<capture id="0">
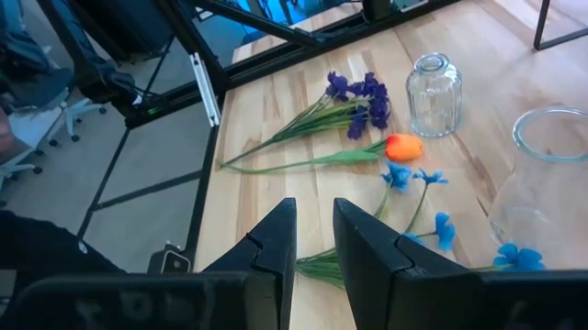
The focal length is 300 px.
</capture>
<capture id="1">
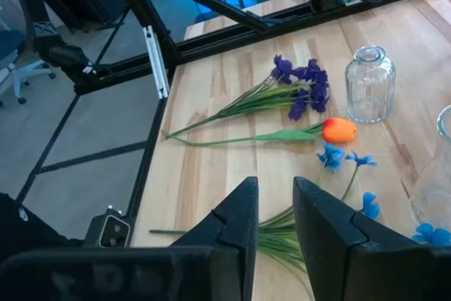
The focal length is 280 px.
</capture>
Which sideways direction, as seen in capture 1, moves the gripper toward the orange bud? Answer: Right
